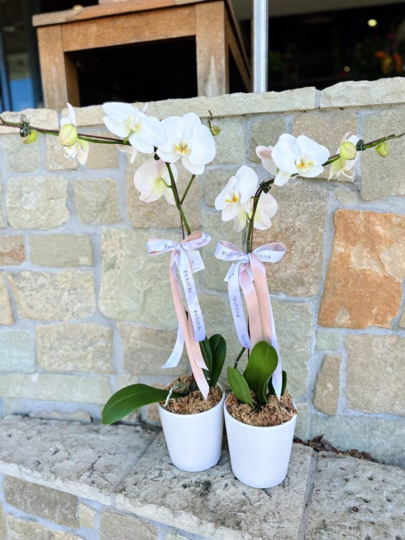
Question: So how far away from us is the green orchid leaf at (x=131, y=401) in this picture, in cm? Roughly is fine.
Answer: Approx. 109 cm.

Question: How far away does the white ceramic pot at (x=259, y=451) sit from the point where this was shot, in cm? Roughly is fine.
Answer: Approx. 102 cm.

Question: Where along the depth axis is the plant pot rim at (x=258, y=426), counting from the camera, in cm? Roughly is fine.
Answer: Approx. 100 cm.

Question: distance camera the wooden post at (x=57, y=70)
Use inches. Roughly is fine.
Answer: Approx. 50 in.

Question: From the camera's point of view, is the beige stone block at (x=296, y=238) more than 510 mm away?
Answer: Yes.

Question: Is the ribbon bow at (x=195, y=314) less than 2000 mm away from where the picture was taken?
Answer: Yes.

